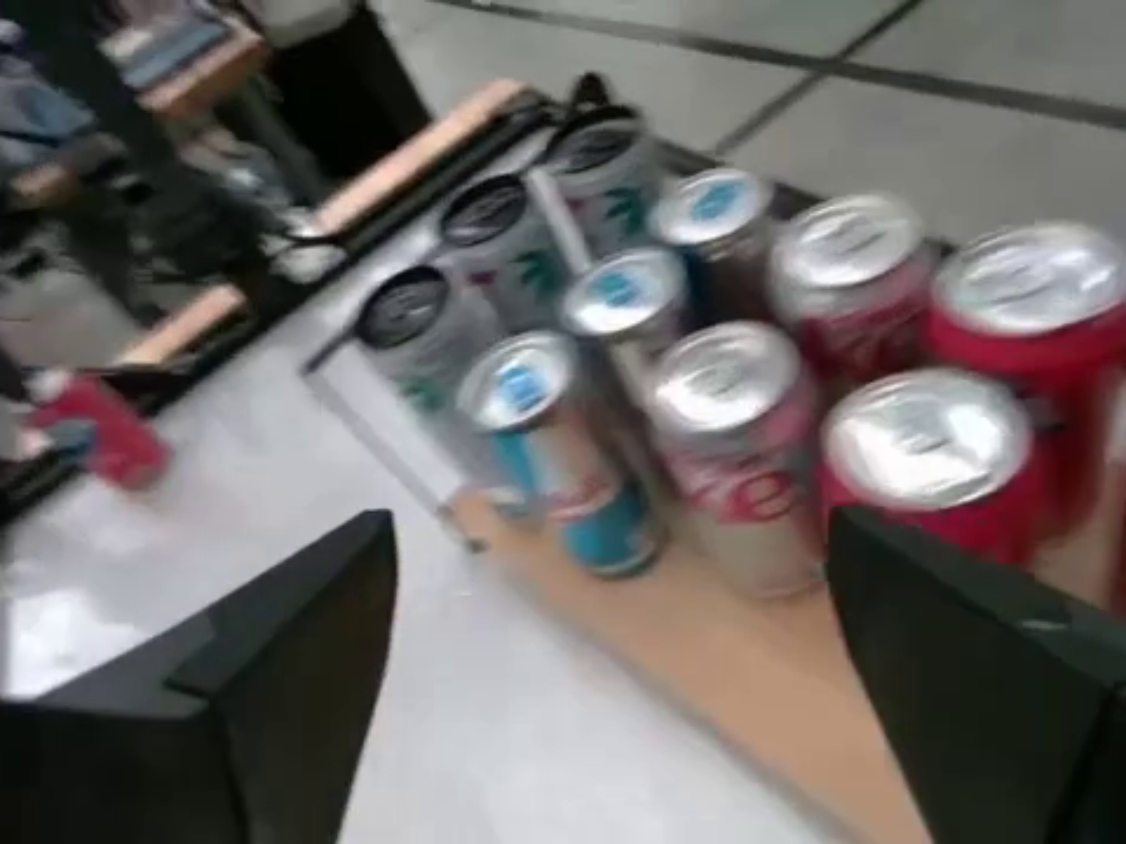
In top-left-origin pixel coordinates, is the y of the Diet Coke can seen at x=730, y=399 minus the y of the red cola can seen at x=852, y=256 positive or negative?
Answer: Positive
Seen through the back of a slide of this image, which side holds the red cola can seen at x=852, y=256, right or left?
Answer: Left
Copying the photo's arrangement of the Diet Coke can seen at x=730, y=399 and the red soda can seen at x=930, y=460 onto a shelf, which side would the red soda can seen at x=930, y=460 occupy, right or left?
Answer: Right
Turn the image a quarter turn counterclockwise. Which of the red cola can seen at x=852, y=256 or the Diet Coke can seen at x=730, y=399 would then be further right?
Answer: The Diet Coke can
